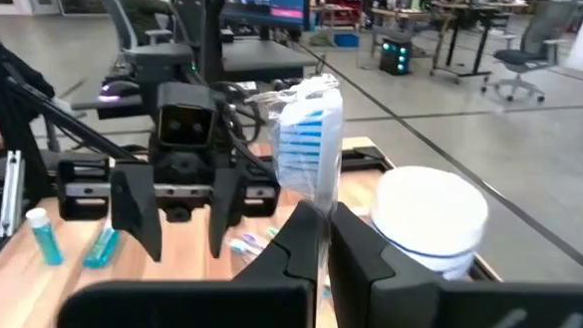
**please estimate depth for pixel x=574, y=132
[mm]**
3231

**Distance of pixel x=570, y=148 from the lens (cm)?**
292.0

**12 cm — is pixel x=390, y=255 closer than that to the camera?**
yes

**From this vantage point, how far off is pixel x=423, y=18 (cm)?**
495.1

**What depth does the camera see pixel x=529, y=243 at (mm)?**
1826

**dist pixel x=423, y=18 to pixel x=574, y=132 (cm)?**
270.3

